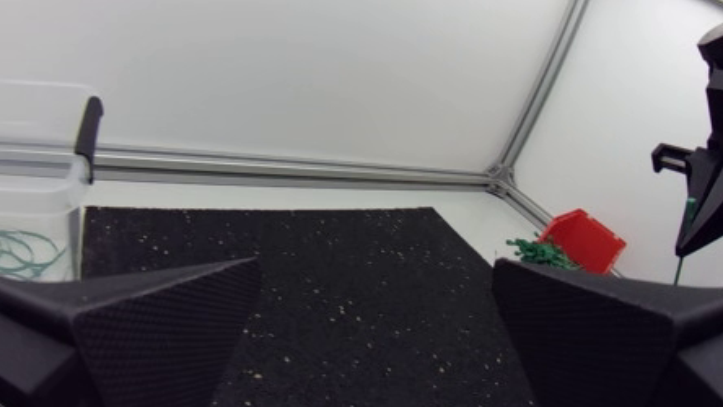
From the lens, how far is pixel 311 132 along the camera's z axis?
0.643 m

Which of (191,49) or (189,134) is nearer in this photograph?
(191,49)

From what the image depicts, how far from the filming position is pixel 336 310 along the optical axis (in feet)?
1.334

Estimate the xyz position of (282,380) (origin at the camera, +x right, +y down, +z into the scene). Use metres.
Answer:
(-0.072, 0.161, 0.303)

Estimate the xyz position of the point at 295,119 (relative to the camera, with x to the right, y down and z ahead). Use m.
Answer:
(-0.113, -0.141, 0.610)

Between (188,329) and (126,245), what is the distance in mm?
363

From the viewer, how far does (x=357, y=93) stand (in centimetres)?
64.3

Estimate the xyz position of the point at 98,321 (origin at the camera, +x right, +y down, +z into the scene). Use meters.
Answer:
(-0.040, 0.019, 0.044)

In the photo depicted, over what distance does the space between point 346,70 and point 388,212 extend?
0.258 m

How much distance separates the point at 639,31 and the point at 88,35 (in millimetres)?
1111

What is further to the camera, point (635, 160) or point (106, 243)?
point (635, 160)

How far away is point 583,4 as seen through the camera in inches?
29.28

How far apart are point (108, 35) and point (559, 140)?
100.1cm

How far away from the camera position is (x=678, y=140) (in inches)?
23.89

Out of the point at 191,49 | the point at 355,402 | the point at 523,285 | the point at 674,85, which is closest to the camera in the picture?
the point at 523,285

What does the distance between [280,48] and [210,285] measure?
20.21 inches

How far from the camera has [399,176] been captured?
765 mm

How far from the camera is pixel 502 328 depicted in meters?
0.473

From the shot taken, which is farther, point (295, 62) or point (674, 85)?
point (674, 85)

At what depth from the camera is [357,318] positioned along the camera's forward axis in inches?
16.00

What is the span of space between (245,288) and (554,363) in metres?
0.081

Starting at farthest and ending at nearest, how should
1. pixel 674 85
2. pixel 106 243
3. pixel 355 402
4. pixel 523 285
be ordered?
pixel 674 85
pixel 106 243
pixel 355 402
pixel 523 285

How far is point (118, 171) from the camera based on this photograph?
447 millimetres
